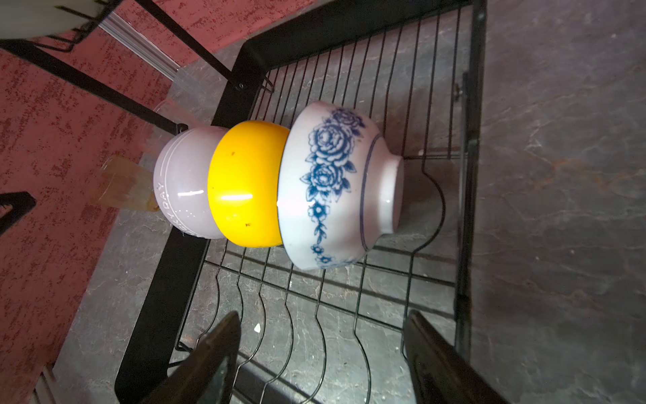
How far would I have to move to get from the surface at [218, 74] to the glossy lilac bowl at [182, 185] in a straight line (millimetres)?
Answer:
about 395 millimetres
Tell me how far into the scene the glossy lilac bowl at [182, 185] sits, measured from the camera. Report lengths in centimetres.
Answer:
about 19.8 centimetres
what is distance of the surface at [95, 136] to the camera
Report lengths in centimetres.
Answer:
about 54.4 centimetres
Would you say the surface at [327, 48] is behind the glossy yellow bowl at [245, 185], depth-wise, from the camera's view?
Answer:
yes
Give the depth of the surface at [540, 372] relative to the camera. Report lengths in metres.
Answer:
about 0.137 metres
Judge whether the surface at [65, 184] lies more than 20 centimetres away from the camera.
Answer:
yes
